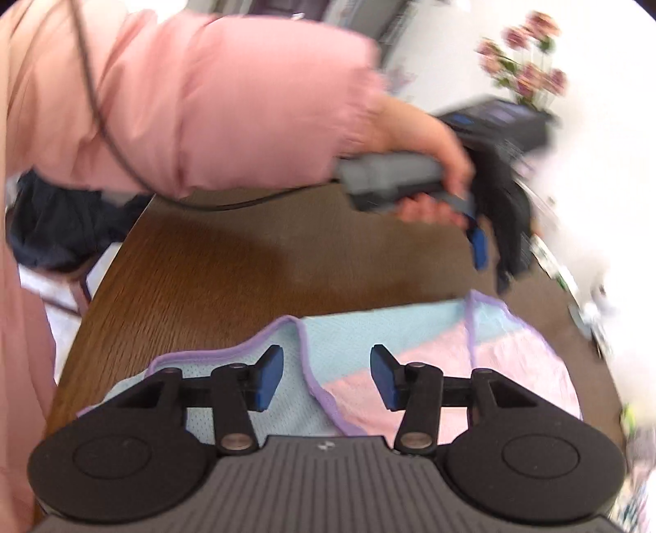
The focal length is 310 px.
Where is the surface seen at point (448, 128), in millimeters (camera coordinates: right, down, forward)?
(96, -118, 210)

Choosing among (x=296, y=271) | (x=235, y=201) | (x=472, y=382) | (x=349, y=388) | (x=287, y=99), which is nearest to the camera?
(x=472, y=382)

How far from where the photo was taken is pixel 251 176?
209mm

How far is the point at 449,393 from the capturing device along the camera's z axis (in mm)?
84

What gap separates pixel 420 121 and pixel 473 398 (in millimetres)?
192

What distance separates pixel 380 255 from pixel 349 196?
4.88 inches

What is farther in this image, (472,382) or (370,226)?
(370,226)

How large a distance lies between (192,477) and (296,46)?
20.7 cm

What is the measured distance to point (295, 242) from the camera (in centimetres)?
29.2

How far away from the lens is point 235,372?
89 millimetres

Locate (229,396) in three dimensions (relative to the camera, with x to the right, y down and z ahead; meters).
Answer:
(-0.026, 0.031, 0.073)

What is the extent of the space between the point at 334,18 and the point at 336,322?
4.71 metres

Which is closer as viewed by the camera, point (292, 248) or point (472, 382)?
point (472, 382)

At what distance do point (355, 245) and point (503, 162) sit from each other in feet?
0.58

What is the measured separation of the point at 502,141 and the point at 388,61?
3.04 m

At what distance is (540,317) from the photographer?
40.1cm

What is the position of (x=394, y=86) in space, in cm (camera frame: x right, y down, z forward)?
(54.0, -155.5, 209.9)

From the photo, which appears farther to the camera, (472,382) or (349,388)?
(349,388)

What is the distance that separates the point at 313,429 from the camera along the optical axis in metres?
0.17

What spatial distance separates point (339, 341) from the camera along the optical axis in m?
0.22

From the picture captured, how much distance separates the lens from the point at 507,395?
72 millimetres

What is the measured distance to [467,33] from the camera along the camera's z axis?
1.20 metres

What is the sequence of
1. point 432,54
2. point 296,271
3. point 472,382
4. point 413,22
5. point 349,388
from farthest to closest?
point 413,22
point 432,54
point 296,271
point 349,388
point 472,382
